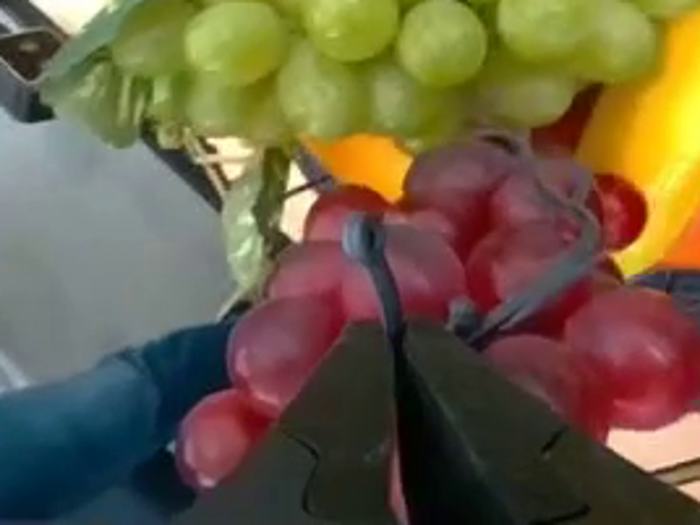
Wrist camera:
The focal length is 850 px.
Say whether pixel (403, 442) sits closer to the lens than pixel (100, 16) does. Yes.
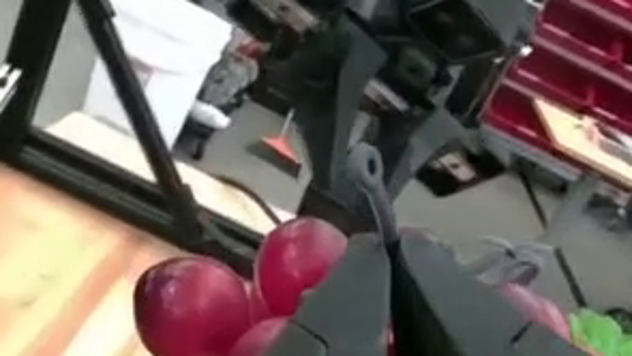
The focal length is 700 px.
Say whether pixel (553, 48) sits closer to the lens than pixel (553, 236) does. No.
